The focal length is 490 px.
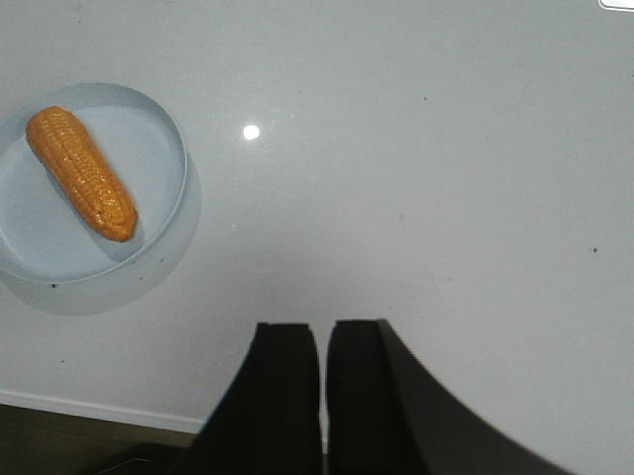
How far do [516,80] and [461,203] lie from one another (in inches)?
5.24

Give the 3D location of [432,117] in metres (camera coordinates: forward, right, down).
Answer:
(0.433, 0.105, -0.096)

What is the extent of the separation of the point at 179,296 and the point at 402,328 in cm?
17.6

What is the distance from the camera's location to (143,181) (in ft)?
1.391

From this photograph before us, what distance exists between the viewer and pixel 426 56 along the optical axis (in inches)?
17.96

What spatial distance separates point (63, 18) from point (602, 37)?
1.707 feet

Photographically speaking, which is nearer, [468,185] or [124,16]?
[468,185]

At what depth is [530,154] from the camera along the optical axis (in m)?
0.417

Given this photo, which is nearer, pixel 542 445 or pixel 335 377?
pixel 335 377

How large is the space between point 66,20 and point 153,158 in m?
0.190

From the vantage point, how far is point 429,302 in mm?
378

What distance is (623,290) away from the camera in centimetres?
37.4

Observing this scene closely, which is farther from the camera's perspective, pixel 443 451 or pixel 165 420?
pixel 165 420

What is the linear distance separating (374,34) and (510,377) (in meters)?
0.325

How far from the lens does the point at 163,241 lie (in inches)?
15.93

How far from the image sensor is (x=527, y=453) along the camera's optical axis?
6.9 centimetres

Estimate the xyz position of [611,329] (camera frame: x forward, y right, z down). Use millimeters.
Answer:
(365, 221, 76)

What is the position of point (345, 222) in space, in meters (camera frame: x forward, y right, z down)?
(0.403, 0.026, -0.003)

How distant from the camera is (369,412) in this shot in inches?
3.25

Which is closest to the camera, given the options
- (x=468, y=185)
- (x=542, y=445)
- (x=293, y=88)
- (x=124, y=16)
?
(x=542, y=445)

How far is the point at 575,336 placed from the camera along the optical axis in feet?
1.194

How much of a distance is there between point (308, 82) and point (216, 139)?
10.0 cm

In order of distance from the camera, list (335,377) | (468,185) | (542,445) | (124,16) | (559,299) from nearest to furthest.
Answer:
1. (335,377)
2. (542,445)
3. (559,299)
4. (468,185)
5. (124,16)
